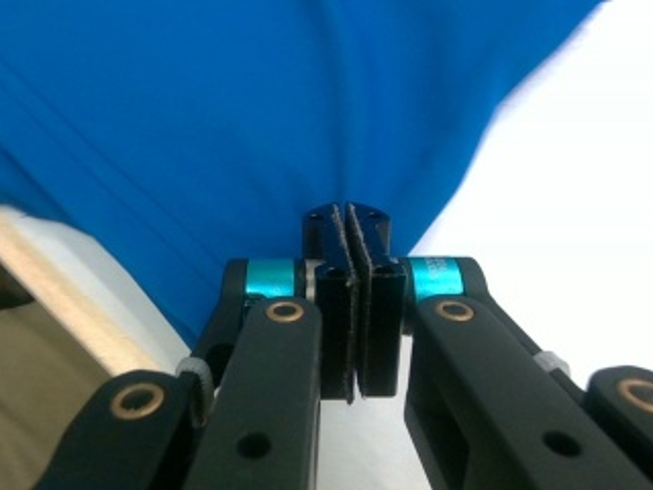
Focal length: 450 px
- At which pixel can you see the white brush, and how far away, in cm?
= no white brush in this image
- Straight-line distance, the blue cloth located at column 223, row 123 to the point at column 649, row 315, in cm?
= 18.4
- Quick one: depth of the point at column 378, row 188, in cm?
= 16.9
